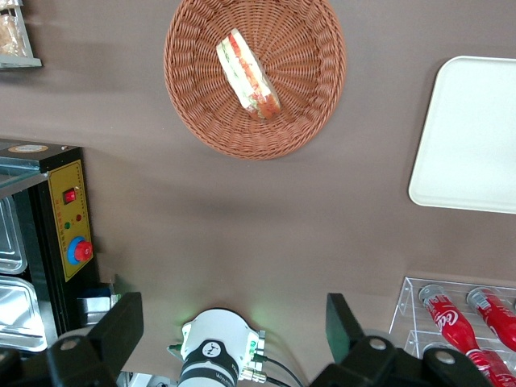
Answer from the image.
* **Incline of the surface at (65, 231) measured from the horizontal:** 89°
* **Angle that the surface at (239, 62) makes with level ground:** 40°
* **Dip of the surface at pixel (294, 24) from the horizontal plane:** 2°
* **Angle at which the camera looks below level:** 69°
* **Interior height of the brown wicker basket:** 48 mm
